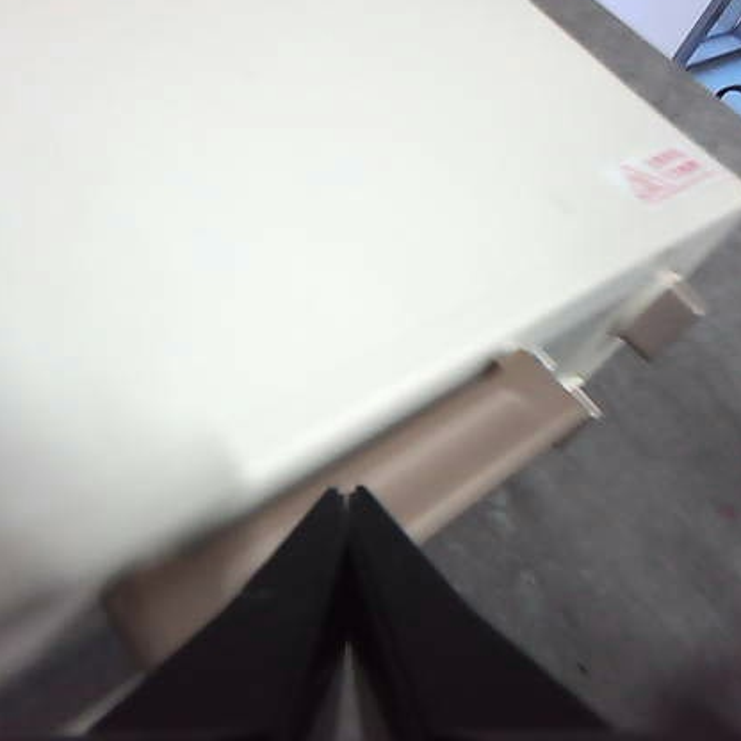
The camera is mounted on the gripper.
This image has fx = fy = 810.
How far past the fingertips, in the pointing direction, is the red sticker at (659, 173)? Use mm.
Something like 189 millimetres.
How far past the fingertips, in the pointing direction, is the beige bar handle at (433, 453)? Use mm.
Something like 71 millimetres.
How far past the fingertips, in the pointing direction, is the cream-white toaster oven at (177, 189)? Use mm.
Something like 103 millimetres.
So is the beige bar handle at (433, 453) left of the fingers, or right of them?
Right, as far as I can tell.
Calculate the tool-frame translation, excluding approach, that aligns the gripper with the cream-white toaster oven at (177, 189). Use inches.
In the tool frame, pointing the fingers straight at the cream-white toaster oven at (177, 189) calls for a shift of 1.8 inches left and 1.1 inches up.
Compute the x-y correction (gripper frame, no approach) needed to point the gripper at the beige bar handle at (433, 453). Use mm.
To center the beige bar handle at (433, 453) on the tool axis, the gripper moves 20 millimetres right and 32 millimetres down.
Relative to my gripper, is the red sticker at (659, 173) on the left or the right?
Pretty sure it's right.
